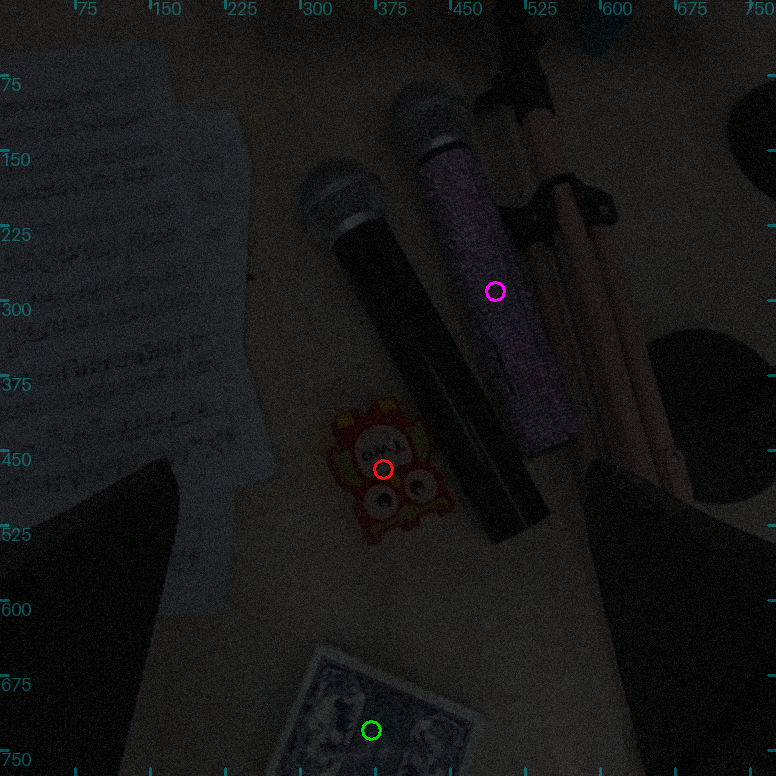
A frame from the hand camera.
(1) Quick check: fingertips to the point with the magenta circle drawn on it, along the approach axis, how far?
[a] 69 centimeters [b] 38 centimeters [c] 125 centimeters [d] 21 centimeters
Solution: d
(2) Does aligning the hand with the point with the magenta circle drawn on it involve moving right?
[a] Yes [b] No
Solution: a
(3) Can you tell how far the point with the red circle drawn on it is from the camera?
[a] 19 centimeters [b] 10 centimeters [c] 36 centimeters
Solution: c
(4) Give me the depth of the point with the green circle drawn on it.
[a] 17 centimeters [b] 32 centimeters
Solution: b
